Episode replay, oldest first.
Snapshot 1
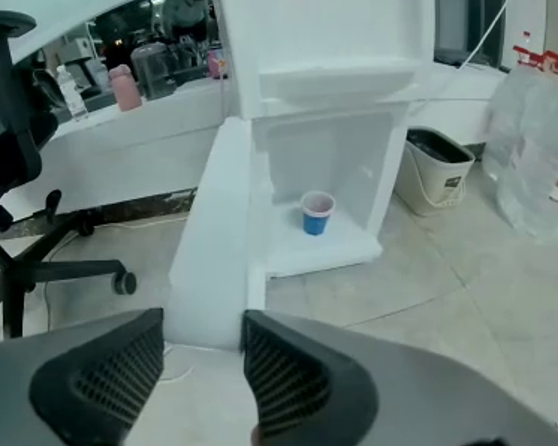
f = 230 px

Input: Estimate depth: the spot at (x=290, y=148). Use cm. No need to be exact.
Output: 55 cm
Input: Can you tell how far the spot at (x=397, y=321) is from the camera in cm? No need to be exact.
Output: 48 cm
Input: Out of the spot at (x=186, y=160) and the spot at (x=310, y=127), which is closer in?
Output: The spot at (x=310, y=127)
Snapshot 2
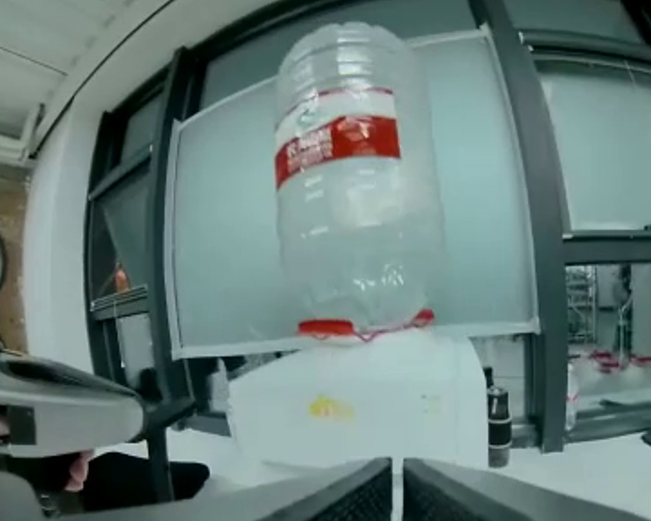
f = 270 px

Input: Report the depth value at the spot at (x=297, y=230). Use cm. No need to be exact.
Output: 34 cm
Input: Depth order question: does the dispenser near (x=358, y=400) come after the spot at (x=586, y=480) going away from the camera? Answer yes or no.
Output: No
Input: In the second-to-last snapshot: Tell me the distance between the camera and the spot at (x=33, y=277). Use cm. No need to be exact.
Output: 36 cm
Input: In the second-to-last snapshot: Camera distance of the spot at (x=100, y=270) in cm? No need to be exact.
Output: 43 cm
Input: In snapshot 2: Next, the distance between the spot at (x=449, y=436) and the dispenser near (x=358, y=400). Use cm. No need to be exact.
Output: 9 cm
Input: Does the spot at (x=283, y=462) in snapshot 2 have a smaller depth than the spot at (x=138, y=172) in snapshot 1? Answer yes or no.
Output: Yes
